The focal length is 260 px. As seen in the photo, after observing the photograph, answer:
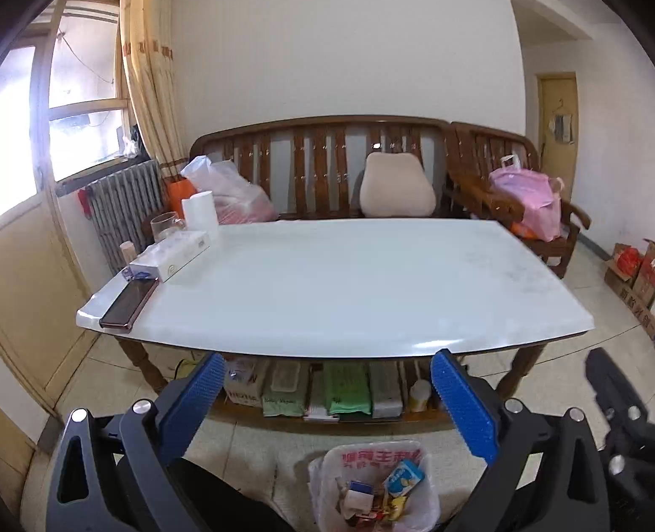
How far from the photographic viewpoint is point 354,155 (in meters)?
1.477

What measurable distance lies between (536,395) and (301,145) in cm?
172.3

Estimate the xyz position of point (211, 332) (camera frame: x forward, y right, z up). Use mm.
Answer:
(344, -169, -96)

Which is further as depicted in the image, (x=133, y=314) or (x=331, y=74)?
(x=331, y=74)

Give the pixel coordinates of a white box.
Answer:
(174,256)

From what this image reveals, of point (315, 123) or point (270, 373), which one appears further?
point (315, 123)

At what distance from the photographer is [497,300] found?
36.2 centimetres

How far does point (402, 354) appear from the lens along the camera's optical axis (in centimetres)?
30.5

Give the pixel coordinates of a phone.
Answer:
(130,303)

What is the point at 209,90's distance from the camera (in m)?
1.308

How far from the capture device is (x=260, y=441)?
0.636 m

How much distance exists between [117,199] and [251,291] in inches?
43.10

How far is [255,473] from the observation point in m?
0.540

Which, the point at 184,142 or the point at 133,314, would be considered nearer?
the point at 133,314

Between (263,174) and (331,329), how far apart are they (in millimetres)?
1386

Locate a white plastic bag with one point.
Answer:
(331, 514)

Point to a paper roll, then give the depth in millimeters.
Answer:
[200, 210], 607 millimeters

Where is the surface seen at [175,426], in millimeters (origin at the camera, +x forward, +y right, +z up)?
(62, -50, -52)

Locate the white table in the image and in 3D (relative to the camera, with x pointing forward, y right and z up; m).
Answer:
(331, 290), at (0.421, 0.006, -0.040)

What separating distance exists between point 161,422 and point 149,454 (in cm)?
1.7

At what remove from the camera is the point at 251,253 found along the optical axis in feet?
1.839

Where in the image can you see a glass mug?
(166, 225)

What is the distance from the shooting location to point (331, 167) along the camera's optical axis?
4.808 feet
